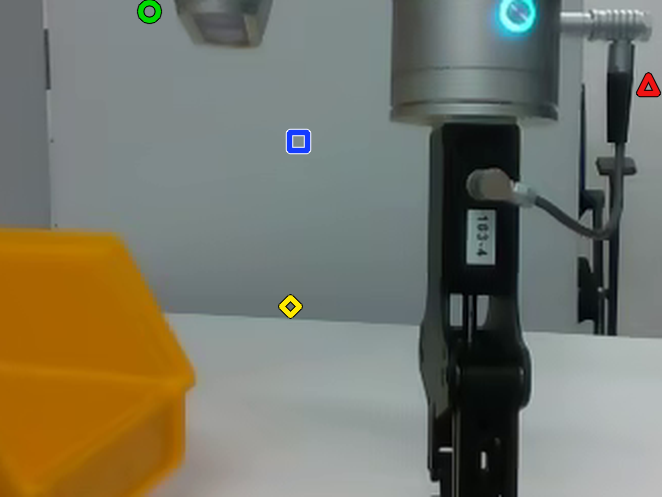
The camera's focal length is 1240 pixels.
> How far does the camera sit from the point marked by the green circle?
90.1 cm
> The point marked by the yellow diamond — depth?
93.2 cm
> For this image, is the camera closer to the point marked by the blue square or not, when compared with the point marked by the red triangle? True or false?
True
